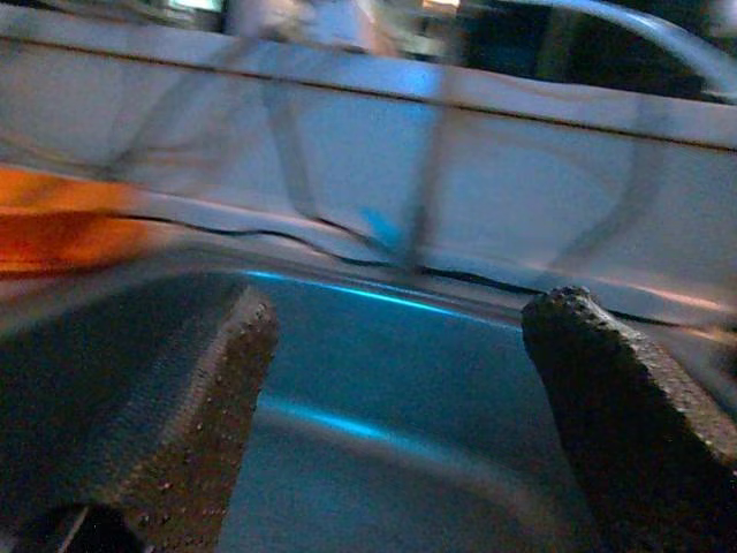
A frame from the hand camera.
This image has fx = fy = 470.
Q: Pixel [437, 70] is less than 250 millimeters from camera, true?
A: no
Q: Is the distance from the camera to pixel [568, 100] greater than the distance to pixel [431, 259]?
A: no
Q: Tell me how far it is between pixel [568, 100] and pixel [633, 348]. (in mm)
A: 456
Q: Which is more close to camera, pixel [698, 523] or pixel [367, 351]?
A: pixel [698, 523]
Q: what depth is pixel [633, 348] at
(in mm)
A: 71
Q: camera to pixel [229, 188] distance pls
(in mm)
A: 580
